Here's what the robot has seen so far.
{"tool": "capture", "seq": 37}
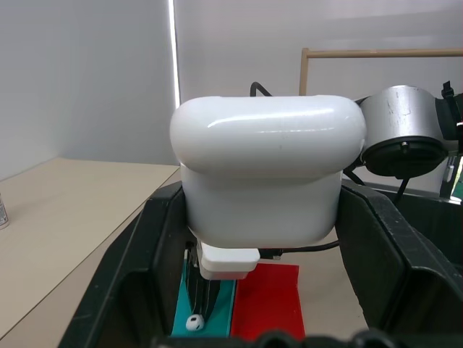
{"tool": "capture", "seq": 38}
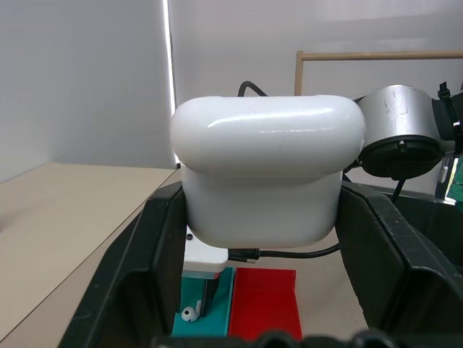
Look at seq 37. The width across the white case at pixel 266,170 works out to 2 inches.
